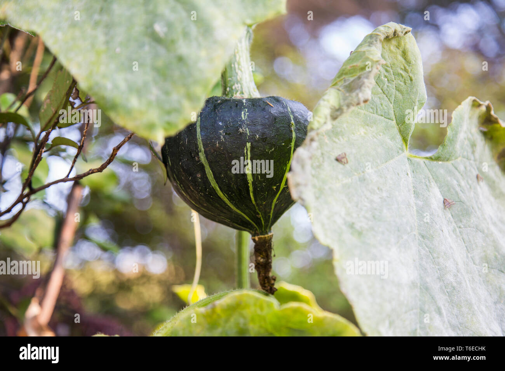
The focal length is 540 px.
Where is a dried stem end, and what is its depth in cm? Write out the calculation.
Position in the image: (264, 262)
Edge pixels: (261, 236), (269, 293)
Span in pixels = √((269 - 261)² + (293 - 236)²) = 58 px
Real span ≈ 5.2 cm
Distance from the camera = focal length · real span / span in pixels = 540 · 5.2 / 58 = 48.4 cm
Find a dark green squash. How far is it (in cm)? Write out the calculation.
Position in the image: (227, 163)
Edge pixels: (243, 99), (262, 285)
Span in pixels = √((262 - 243)² + (285 - 99)²) = 187 px
Real span ≈ 15.9 cm
Distance from the camera = focal length · real span / span in pixels = 540 · 15.9 / 187 = 45.9 cm
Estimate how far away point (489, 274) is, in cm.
46.2
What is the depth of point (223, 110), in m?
0.454
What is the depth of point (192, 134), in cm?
45.0
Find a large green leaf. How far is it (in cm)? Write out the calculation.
Position in the image: (253, 318)
Edge pixels: (162, 324), (358, 330)
Span in pixels = √((358 - 162)² + (330 - 324)²) = 196 px
Real span ≈ 13.2 cm
Distance from the camera = focal length · real span / span in pixels = 540 · 13.2 / 196 = 36.4 cm
